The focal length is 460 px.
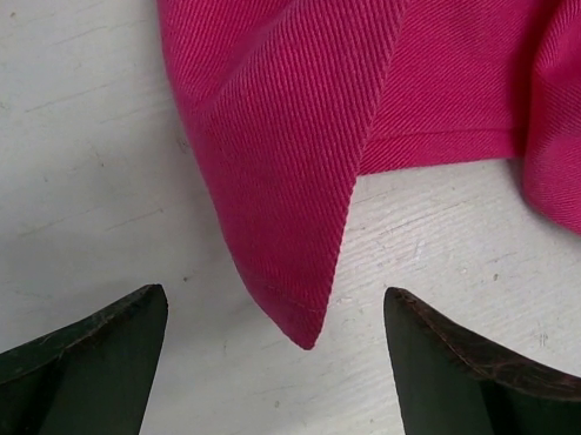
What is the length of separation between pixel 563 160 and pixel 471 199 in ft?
0.127

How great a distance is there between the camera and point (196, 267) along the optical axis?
0.597 feet

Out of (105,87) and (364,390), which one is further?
(364,390)

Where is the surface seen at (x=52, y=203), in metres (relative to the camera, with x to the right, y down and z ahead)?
(-0.087, -0.005, 0.168)

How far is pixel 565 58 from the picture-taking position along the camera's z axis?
0.600 ft

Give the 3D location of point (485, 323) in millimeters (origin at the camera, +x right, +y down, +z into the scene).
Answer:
(91, 50, 213)

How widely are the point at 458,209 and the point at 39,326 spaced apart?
0.581ft

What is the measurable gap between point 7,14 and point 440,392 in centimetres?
17.4

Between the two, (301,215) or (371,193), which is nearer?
(301,215)

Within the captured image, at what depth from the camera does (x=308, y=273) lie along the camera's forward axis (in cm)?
12.4

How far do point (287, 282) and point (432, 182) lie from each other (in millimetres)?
96

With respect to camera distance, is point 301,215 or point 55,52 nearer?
point 301,215

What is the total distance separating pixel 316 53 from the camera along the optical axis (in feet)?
0.355

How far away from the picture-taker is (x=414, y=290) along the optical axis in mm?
203

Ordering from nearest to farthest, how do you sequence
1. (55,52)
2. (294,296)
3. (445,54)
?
(294,296)
(55,52)
(445,54)

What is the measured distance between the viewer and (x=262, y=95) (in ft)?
0.373

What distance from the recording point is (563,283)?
218 mm

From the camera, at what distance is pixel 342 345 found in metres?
0.200

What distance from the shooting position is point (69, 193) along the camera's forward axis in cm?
16.8

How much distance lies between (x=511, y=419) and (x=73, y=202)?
15.7 centimetres

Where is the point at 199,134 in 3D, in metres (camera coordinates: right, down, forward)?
(-0.026, -0.023, 0.131)

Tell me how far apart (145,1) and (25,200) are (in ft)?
0.270

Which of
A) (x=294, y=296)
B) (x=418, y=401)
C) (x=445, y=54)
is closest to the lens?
(x=418, y=401)
